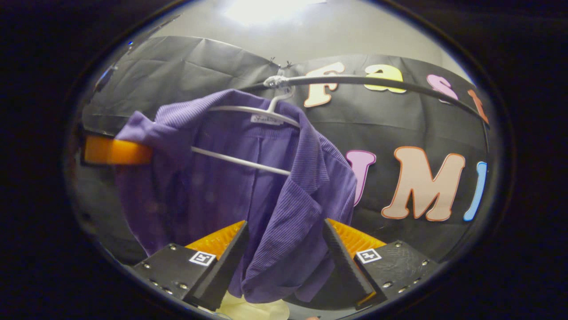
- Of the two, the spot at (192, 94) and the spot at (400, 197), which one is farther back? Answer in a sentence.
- I'd go with the spot at (192, 94).
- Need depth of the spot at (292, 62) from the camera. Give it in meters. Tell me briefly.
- 1.018 m from the camera.
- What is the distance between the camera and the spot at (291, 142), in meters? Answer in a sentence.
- The camera is 0.222 m from the spot at (291, 142).
